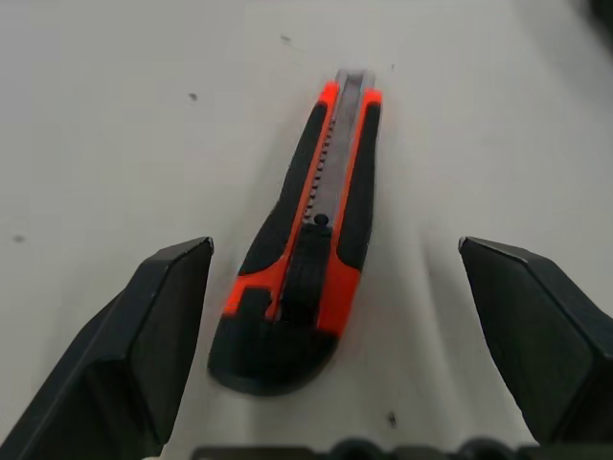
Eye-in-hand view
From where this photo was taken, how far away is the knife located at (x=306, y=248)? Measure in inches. 4.7 inches
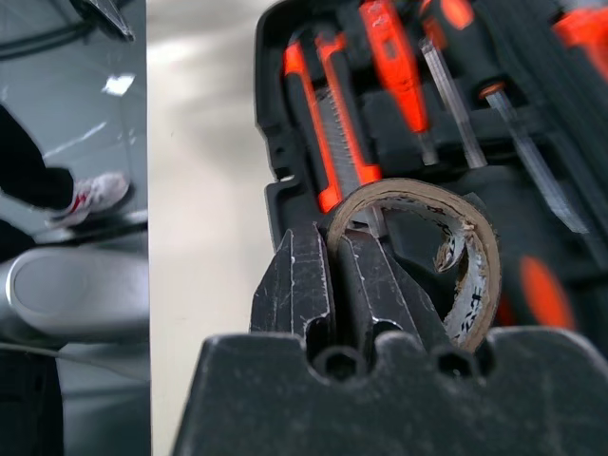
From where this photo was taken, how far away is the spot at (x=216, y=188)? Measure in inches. 8.5 inches
